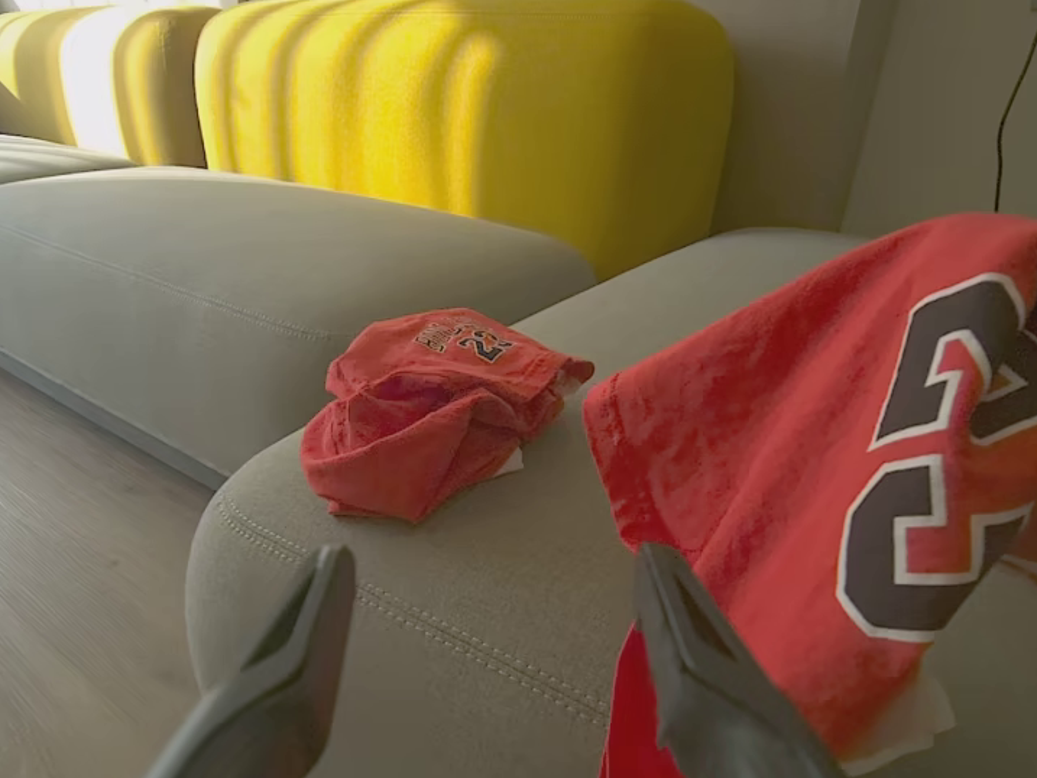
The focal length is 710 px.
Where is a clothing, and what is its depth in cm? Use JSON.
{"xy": [450, 389], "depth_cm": 41.8}
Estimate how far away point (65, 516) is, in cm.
102.7
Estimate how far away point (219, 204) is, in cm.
109.4
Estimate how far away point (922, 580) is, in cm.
15.6
